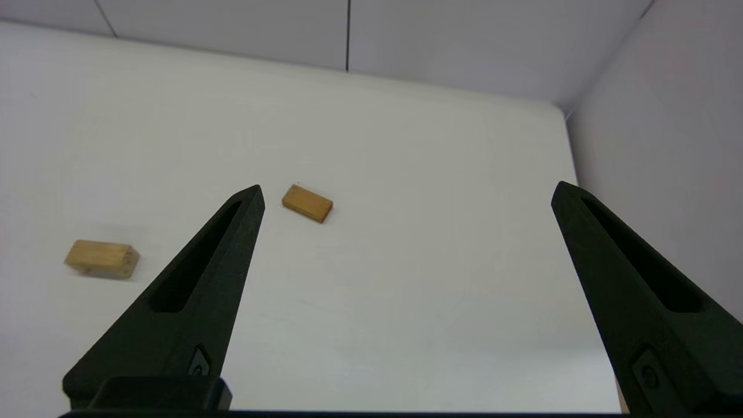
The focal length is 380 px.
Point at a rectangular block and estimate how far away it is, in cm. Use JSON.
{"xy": [305, 202], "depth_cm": 47.3}
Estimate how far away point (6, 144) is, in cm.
49.6
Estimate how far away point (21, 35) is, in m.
0.601
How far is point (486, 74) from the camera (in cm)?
58.7
